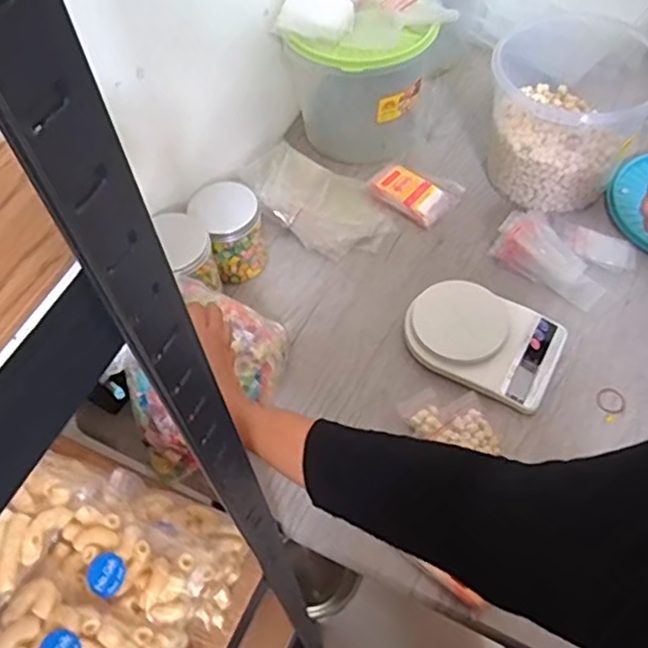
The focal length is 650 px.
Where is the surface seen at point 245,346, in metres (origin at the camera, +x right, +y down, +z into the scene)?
(-0.084, 0.024, 0.689)

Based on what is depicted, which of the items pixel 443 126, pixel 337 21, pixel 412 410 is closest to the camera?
pixel 412 410

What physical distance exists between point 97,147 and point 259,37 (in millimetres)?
746

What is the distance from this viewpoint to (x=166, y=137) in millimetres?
772

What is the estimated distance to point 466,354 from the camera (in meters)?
0.78

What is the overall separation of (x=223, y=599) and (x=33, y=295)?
1.437ft

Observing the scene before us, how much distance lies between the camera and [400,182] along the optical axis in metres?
0.93

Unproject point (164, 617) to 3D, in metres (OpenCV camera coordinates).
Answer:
(-0.115, 0.210, 0.463)

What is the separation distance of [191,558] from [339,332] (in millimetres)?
395

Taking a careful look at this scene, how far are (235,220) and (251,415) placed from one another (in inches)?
13.62

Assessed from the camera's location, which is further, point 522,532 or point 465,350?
point 465,350

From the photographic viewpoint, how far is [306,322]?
837 mm

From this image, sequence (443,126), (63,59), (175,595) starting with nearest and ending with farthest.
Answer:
(63,59), (175,595), (443,126)

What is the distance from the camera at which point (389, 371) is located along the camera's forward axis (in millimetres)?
784

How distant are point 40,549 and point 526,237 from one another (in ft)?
2.12

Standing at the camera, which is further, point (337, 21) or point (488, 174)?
point (488, 174)

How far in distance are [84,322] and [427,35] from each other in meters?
0.77

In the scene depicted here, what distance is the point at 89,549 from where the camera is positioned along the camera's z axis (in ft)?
1.58

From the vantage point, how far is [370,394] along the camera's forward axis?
0.77m

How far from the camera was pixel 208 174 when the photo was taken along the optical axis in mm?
865

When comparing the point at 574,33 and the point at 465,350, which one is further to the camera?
the point at 574,33

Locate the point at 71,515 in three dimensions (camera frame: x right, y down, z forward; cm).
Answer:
(-19.2, 14.5, 48.9)

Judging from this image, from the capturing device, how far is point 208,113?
2.737 feet
